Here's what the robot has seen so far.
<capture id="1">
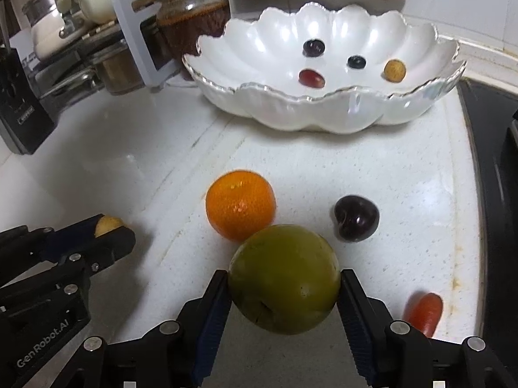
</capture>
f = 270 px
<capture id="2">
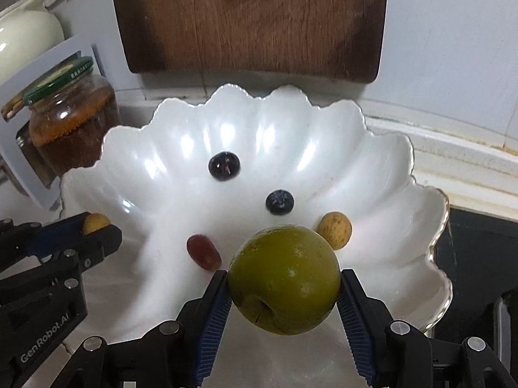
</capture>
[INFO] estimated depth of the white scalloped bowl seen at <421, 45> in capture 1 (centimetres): 25.8
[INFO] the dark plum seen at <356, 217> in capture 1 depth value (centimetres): 15.4
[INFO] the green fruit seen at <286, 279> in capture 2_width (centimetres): 4.7
